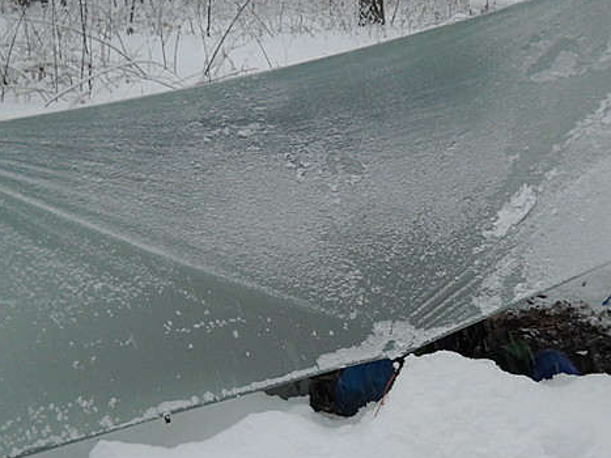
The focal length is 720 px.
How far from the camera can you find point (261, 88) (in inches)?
105

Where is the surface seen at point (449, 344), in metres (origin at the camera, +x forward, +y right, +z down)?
(2.69, 0.54, 0.44)

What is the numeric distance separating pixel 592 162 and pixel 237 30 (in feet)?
16.3

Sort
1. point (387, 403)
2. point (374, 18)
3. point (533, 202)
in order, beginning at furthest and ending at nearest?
point (374, 18)
point (533, 202)
point (387, 403)

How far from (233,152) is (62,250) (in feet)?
2.13

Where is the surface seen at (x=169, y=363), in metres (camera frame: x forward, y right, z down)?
(2.17, -0.40, 0.40)

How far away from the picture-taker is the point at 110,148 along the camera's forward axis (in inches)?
97.5

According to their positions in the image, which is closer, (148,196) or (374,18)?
(148,196)

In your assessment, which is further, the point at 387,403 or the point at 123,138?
the point at 123,138

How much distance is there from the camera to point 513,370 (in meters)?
2.52

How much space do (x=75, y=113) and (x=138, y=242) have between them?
21.9 inches

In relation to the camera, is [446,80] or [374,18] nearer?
[446,80]

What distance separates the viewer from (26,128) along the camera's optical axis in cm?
247

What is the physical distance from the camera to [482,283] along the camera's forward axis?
230 centimetres

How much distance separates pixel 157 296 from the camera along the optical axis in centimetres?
225

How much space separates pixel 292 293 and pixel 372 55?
3.31ft

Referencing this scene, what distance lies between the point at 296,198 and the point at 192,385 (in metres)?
0.71

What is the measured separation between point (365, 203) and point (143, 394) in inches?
37.2

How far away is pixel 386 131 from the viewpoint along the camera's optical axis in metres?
2.60

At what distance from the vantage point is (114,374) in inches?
84.6

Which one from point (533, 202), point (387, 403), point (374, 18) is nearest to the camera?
point (387, 403)

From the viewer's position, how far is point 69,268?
89.5 inches

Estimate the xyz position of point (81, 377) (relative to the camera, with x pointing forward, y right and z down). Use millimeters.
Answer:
(2138, -647, 431)
